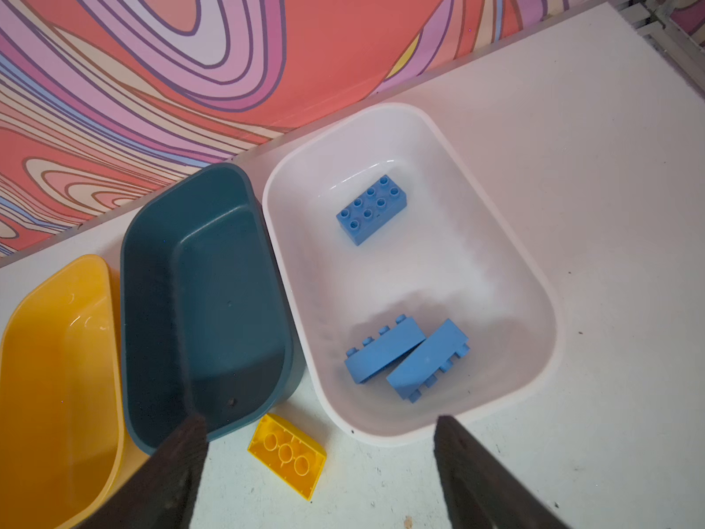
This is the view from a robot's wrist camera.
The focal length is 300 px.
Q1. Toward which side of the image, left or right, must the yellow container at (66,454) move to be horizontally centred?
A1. right

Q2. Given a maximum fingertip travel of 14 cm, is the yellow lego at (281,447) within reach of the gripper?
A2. No.

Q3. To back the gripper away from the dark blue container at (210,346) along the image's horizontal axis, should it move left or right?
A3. right

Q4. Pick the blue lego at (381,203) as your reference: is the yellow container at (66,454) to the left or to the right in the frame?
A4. left

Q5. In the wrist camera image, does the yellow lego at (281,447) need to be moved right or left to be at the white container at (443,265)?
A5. right

